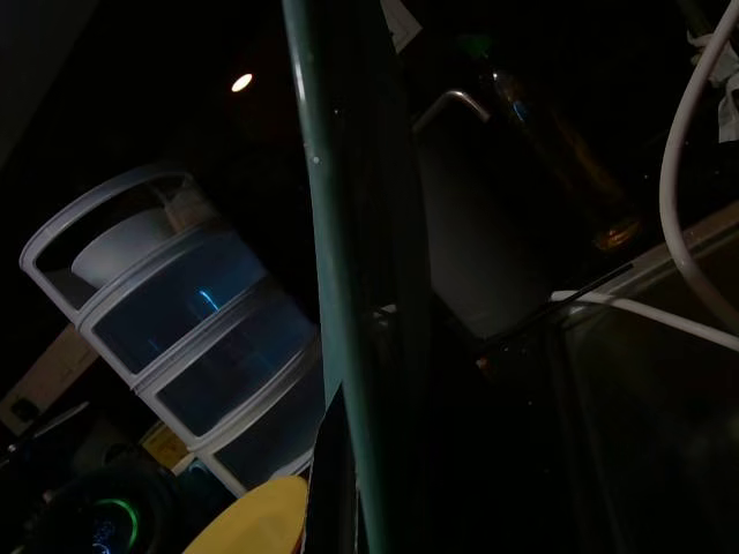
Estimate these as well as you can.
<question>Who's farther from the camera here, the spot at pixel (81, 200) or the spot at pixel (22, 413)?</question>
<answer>spot at pixel (22, 413)</answer>
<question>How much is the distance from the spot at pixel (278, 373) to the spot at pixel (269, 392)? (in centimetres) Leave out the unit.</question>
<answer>2.8</answer>
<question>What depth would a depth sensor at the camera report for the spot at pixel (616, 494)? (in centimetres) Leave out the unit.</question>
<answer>30.8</answer>
